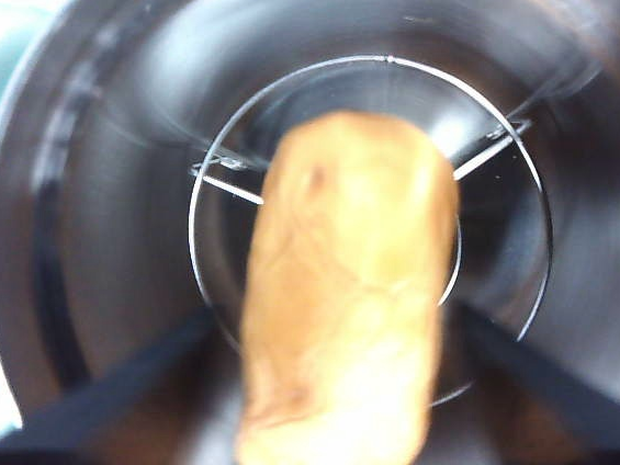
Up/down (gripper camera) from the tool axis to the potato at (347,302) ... up
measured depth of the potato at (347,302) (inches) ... 4
